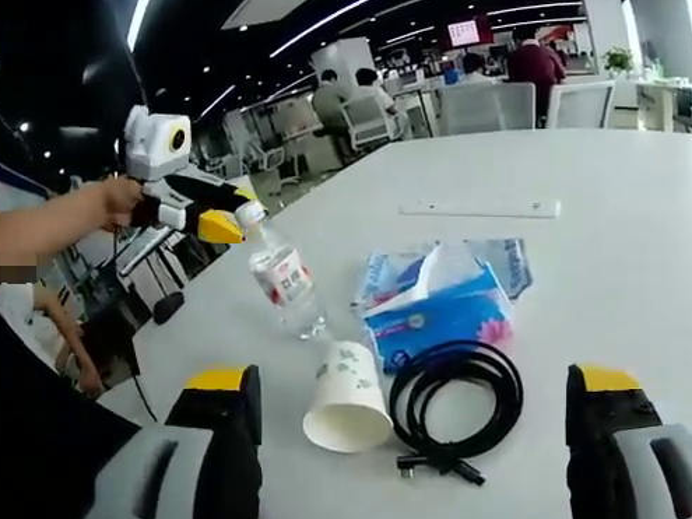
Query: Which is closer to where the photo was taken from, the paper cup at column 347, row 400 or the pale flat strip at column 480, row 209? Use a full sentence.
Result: The paper cup at column 347, row 400 and the pale flat strip at column 480, row 209 differ in depth, and the closer of them is the paper cup.
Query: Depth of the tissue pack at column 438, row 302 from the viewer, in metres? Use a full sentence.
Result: From where the picture was taken, the tissue pack at column 438, row 302 is about 0.269 m away.
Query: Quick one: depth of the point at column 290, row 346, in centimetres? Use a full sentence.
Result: From the lens, the point at column 290, row 346 is about 37.6 cm away.
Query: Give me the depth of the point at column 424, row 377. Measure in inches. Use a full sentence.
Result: The distance between the lens and the point at column 424, row 377 is 9.7 in.
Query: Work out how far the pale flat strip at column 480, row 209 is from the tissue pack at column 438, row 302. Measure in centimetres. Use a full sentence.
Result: The estimated distance from the tissue pack at column 438, row 302 to the pale flat strip at column 480, row 209 is 28.5 cm.
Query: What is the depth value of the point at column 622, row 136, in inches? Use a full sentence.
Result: The point at column 622, row 136 is at a depth of 20.5 in.
